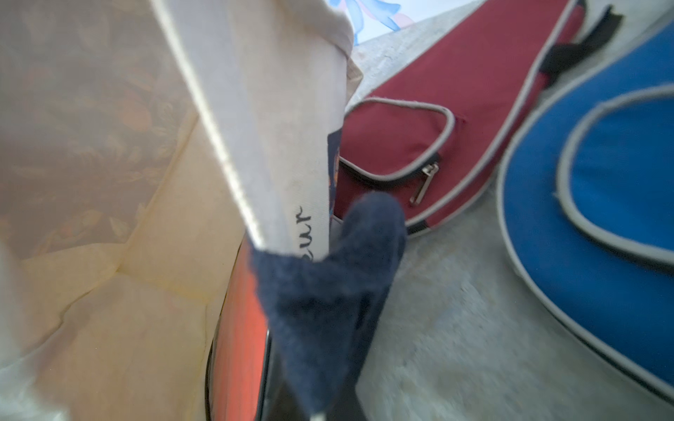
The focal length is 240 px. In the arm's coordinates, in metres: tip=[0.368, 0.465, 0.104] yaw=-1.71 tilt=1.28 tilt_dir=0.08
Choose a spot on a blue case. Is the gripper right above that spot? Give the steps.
Blue case: pixel (602, 182)
Going straight down, the gripper lands at: (405, 379)
Offset right in the picture ≈ 0.121 m
Offset up in the picture ≈ 0.056 m
Picture right, in the arm's axes = (cos(yaw), sin(yaw)) = (cos(-1.71), sin(-1.71)) = (-0.139, -0.990)
Picture up, in the arm's axes = (-sin(yaw), cos(yaw)) = (0.990, -0.139)
Move = offset right × picture right + offset up × picture up = 0.121 × (-0.139, -0.990) + 0.056 × (0.990, -0.139) = (0.039, -0.128) m
New position = tip + move = (0.368, 0.465) + (0.039, -0.128) = (0.407, 0.337) m
Distance to move = √(0.039² + (-0.128)²) = 0.134 m
Lined up (within 0.02 m)? 0.134 ≥ 0.02, so no
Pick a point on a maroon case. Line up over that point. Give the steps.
Maroon case: pixel (438, 109)
Going straight down, the gripper lands at: (405, 379)
Offset right in the picture ≈ 0.081 m
Offset up in the picture ≈ 0.149 m
Picture right, in the arm's axes = (cos(yaw), sin(yaw)) = (cos(-1.71), sin(-1.71)) = (-0.139, -0.990)
Picture up, in the arm's axes = (-sin(yaw), cos(yaw)) = (0.990, -0.139)
Move = offset right × picture right + offset up × picture up = 0.081 × (-0.139, -0.990) + 0.149 × (0.990, -0.139) = (0.136, -0.101) m
New position = tip + move = (0.368, 0.465) + (0.136, -0.101) = (0.504, 0.364) m
Distance to move = √(0.136² + (-0.101)²) = 0.169 m
Already lined up (within 0.02 m)? 0.169 ≥ 0.02, so no
